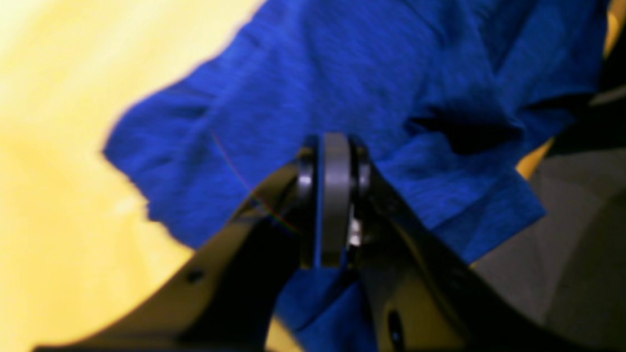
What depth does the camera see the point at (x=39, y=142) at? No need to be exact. ~157 millimeters.
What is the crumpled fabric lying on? A yellow surface
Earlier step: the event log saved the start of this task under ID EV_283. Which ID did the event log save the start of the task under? EV_283
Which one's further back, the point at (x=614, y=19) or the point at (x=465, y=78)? The point at (x=614, y=19).
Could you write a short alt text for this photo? A dark gripper reaches over a crumpled blue cloth on a yellow surface.
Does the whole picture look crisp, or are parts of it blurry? Parts are blurry, especially towards the left side and along the bottom.
